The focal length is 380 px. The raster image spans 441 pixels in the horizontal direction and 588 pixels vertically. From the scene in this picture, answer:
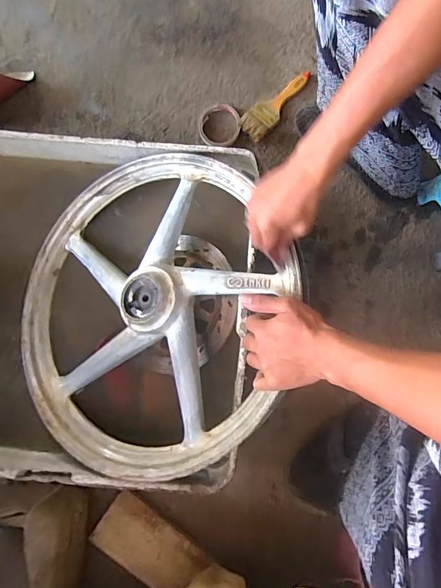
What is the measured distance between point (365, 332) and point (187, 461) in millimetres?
344

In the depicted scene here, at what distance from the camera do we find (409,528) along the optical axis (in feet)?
1.082

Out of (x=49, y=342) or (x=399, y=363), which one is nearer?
(x=399, y=363)

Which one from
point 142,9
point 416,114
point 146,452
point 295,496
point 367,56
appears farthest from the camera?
point 142,9

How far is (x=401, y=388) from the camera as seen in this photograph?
0.323 metres

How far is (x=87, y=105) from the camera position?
0.759 metres

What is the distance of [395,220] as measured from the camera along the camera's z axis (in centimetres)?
66.1

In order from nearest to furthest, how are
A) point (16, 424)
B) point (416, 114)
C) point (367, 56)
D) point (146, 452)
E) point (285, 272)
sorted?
point (367, 56), point (416, 114), point (285, 272), point (146, 452), point (16, 424)

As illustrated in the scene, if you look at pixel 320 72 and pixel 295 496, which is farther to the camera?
pixel 295 496

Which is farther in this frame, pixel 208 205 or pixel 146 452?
pixel 208 205

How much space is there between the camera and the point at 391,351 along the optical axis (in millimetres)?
353

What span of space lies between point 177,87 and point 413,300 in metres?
0.607

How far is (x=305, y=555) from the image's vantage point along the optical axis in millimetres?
654

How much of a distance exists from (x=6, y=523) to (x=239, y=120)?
2.269 feet

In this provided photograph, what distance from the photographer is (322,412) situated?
0.652 metres

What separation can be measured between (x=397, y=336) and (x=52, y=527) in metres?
0.564

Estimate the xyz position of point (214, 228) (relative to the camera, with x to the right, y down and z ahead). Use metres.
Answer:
(-0.008, -0.120, 0.670)

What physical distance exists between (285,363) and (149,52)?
2.301 ft

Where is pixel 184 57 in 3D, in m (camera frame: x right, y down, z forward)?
(-0.077, -0.497, 0.733)

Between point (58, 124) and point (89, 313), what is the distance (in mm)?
370

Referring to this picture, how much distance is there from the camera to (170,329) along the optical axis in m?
0.575

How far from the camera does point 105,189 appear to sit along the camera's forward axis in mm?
642

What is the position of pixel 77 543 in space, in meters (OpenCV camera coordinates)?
(-0.180, 0.317, 0.623)
